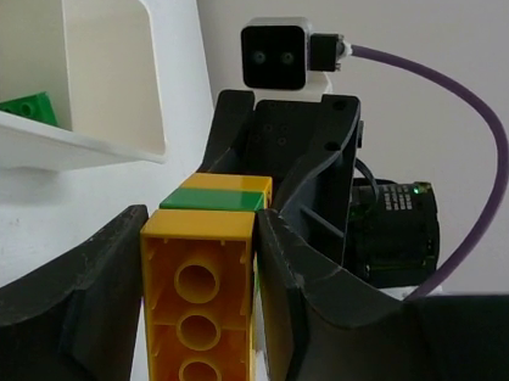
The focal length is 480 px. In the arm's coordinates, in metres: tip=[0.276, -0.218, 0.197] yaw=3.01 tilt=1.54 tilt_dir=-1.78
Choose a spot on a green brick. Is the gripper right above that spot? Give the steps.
Green brick: pixel (185, 199)
Where the gripper would land: (209, 218)
Gap right in the image ≈ -0.002 m
Gap up in the image ≈ 0.008 m
Image right, in the arm's axes = (cos(yaw), sin(yaw)) = (cos(3.01), sin(3.01)) = (-0.991, 0.131)
Image up, in the arm's axes = (-sin(yaw), cos(yaw)) = (-0.131, -0.991)
Move = gap right * image right + gap up * image up = -0.002 * (-0.991, 0.131) + 0.008 * (-0.131, -0.991) = (0.001, -0.008) m
New position = tip + move = (0.276, -0.218) + (0.001, -0.008) = (0.277, -0.226) m
Length of the move = sqrt(0.001^2 + (-0.008)^2) = 0.008 m
Lined up (within 0.02 m)? 0.008 < 0.02, so yes
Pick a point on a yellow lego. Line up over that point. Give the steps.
Yellow lego: pixel (196, 251)
Where the gripper would land: (209, 218)
Gap right in the image ≈ -0.011 m
Gap up in the image ≈ -0.016 m
Image right, in the arm's axes = (cos(yaw), sin(yaw)) = (cos(3.01), sin(3.01)) = (-0.991, 0.131)
Image up, in the arm's axes = (-sin(yaw), cos(yaw)) = (-0.131, -0.991)
Move = gap right * image right + gap up * image up = -0.011 * (-0.991, 0.131) + (-0.016) * (-0.131, -0.991) = (0.013, 0.014) m
New position = tip + move = (0.276, -0.218) + (0.013, 0.014) = (0.289, -0.204) m
Length of the move = sqrt(0.013^2 + 0.014^2) = 0.019 m
Lined up before the move (within 0.02 m)? 0.019 < 0.02, so yes
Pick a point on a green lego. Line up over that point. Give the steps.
Green lego: pixel (34, 107)
Where the gripper would land: (209, 218)
Gap right in the image ≈ 0.036 m, ignoring height (the point only appears left of the landing spot because of the viewpoint)
Gap up in the image ≈ 0.119 m
Image right, in the arm's axes = (cos(yaw), sin(yaw)) = (cos(3.01), sin(3.01)) = (-0.991, 0.131)
Image up, in the arm's axes = (-sin(yaw), cos(yaw)) = (-0.131, -0.991)
Move = gap right * image right + gap up * image up = 0.036 * (-0.991, 0.131) + 0.119 * (-0.131, -0.991) = (-0.051, -0.113) m
New position = tip + move = (0.276, -0.218) + (-0.051, -0.113) = (0.225, -0.331) m
Length of the move = sqrt((-0.051)^2 + (-0.113)^2) = 0.124 m
Lined up before the move (within 0.02 m)? 0.124 >= 0.02, so no
